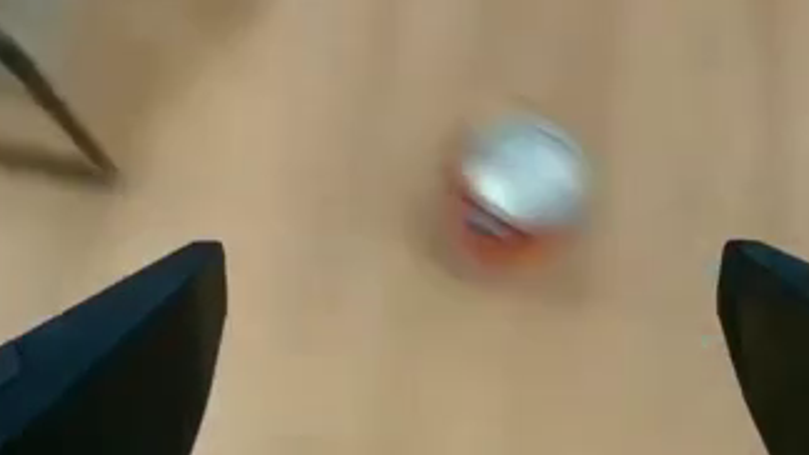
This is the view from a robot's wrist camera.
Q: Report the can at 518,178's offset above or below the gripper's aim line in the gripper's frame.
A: 0.091m down.
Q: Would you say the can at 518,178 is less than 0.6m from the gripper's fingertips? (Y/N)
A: Y.
